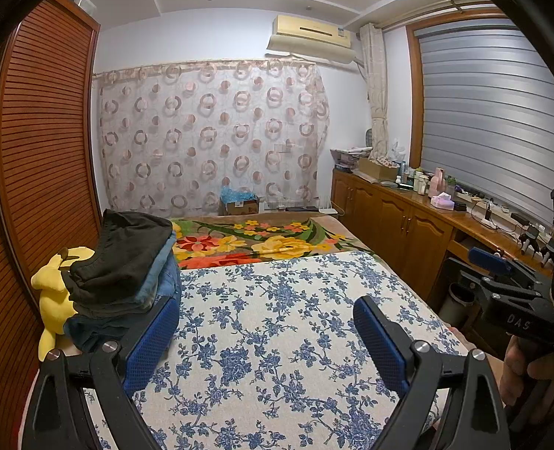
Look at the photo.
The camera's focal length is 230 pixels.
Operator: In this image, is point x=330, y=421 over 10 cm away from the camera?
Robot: yes
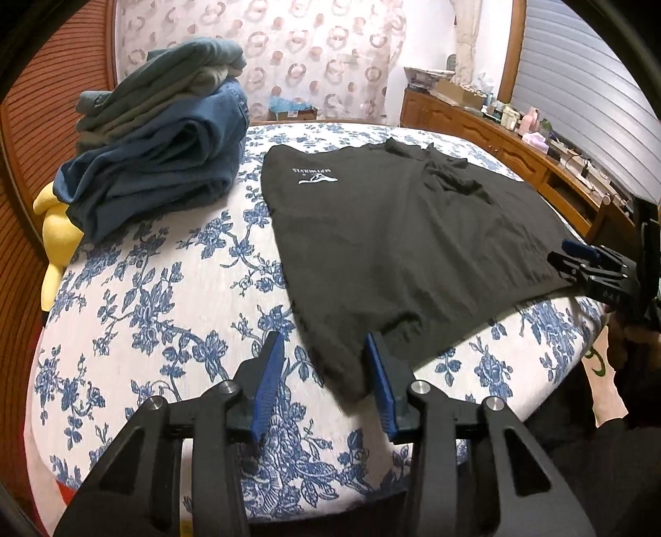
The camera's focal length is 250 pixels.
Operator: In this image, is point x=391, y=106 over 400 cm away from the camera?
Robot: no
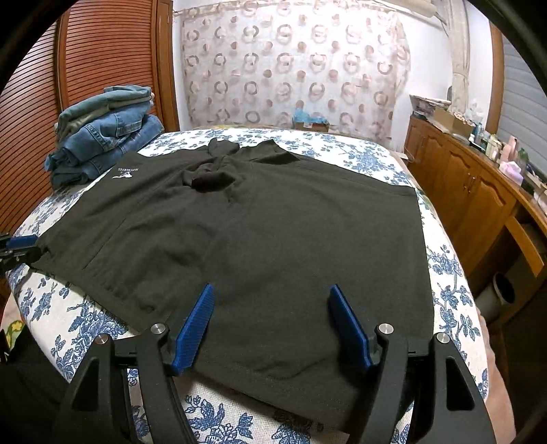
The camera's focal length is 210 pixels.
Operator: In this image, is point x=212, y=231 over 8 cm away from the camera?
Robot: yes
